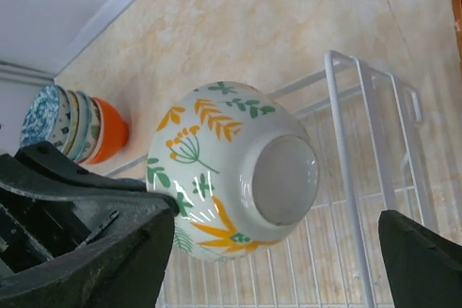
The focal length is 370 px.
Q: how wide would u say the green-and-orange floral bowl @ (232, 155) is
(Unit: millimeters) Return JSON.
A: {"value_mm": 83}
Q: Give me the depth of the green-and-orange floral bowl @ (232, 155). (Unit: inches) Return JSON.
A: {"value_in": 7.6}
